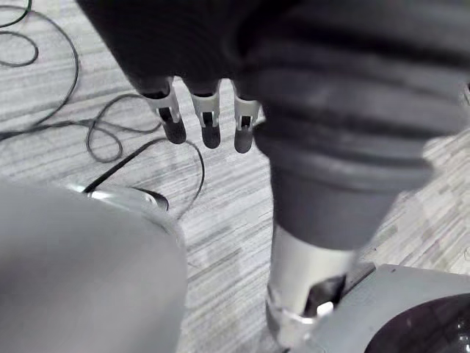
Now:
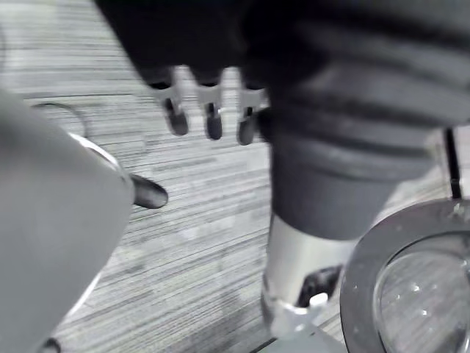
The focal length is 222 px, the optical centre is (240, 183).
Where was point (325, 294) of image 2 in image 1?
on the gripper
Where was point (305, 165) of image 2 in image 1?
on the gripper
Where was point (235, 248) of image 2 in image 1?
hidden
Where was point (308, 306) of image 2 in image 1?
on the gripper
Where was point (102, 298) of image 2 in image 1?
[219, 263]
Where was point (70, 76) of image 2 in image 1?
hidden
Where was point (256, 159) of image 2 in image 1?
hidden
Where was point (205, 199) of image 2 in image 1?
hidden
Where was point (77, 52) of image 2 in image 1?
hidden
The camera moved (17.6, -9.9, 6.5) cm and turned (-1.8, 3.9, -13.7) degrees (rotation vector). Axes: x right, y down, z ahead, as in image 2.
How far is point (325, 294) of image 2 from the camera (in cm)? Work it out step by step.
In image 1: it moves with the camera, so can't triangulate
Depth by eye: about 9.2 cm
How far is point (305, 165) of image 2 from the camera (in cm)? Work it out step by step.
In image 1: it moves with the camera, so can't triangulate
Depth by eye: about 5.6 cm
